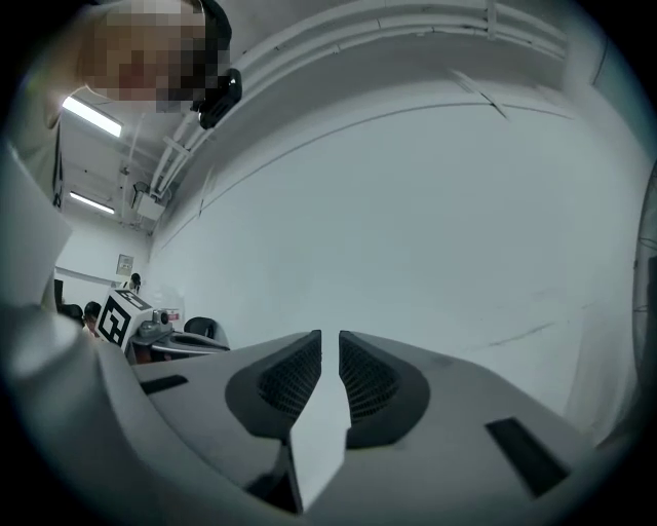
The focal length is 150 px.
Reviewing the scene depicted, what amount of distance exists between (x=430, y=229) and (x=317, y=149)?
2.404 ft

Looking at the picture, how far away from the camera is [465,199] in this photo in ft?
1.425

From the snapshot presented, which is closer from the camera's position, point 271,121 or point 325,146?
point 325,146

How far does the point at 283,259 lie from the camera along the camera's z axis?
69.7cm

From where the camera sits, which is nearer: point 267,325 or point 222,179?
point 267,325

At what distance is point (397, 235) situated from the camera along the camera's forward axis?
51.8 cm

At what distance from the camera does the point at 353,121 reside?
718 mm

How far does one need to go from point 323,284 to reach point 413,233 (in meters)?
0.374

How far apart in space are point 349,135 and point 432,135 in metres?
0.425

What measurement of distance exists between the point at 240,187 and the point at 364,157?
92.0 centimetres

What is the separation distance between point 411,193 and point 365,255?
295 millimetres

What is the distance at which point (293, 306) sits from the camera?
24.71 inches

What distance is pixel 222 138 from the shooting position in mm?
1596

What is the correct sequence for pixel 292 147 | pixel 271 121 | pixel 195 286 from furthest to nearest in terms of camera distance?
pixel 271 121 → pixel 195 286 → pixel 292 147

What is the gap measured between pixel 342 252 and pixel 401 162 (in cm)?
46.1

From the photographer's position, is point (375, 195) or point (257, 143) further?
point (257, 143)

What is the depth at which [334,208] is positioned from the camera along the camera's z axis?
2.122ft

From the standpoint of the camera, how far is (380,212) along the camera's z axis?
56.1 centimetres

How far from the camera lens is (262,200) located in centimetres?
86.0

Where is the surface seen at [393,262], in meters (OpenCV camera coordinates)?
(0.216, 0.009, 0.505)

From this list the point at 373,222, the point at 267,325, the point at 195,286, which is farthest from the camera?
the point at 195,286

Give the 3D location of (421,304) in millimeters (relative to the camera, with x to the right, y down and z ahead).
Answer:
(289, 142, 441)

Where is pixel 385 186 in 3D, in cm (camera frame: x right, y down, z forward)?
(22.2, -29.5, 57.2)
